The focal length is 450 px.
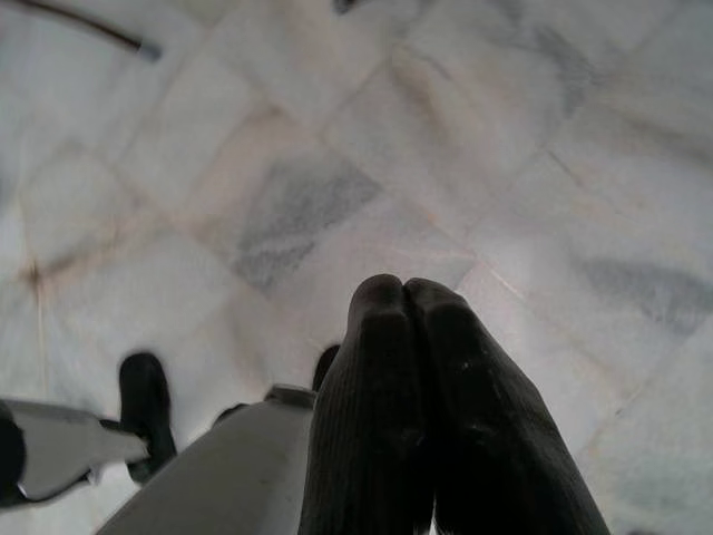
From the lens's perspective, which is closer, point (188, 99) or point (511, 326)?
point (511, 326)

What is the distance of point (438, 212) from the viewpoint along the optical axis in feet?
2.228

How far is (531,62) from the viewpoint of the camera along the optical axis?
2.274 ft

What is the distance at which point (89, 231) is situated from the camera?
0.750 metres

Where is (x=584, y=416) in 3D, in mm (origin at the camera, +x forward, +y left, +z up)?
(620, -316, -210)

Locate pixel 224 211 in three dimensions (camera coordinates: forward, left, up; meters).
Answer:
(0.726, 0.214, 0.087)

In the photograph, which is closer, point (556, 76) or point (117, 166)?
point (556, 76)

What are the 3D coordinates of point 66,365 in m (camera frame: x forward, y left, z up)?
(0.723, 0.470, -0.162)

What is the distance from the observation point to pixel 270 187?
72.1 cm

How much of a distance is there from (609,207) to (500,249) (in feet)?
0.553

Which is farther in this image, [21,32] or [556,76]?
[21,32]

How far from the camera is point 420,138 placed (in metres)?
0.698

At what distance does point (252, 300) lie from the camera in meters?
0.701

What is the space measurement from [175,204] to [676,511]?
0.848m

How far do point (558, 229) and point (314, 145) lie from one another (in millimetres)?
395

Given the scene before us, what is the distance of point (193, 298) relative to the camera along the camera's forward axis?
713mm

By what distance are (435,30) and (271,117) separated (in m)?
0.301

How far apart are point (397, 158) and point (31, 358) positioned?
0.676 metres

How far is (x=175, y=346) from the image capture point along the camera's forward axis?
706mm

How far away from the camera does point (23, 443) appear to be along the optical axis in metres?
0.395

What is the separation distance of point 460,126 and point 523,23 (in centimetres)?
19.6

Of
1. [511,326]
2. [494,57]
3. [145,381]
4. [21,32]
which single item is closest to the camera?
[145,381]

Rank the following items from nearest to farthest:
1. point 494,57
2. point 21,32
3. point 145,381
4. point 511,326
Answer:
point 145,381
point 511,326
point 494,57
point 21,32
